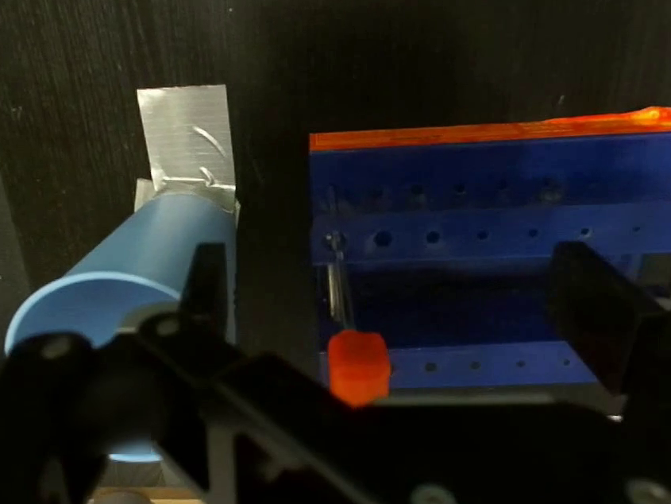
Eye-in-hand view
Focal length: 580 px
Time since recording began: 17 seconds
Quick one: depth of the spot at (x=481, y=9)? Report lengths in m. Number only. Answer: 0.292
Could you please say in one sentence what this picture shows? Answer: A close view from a gripper shows a light blue cylindrical object fixed with silver tape and a dark blue rack with holes, with an orange-tipped tool in it, against a dark surface.
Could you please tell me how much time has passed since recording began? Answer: 17 seconds
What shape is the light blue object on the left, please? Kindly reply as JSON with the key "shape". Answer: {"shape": "cylinder"}
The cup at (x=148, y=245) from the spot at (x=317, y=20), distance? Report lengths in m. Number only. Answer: 0.144
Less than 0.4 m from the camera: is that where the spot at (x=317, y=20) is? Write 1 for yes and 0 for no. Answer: 1
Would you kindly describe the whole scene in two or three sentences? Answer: A dark, wood-grained surface fills the background, with a light blue open cylinder held by silver tape on the left and a blue rack with rows of holes on the right. A thin metal tool with an orange end sits in the rack, and an orange strip runs along the rack's top edge. Blurry black gripper parts cover much of the bottom of the view.
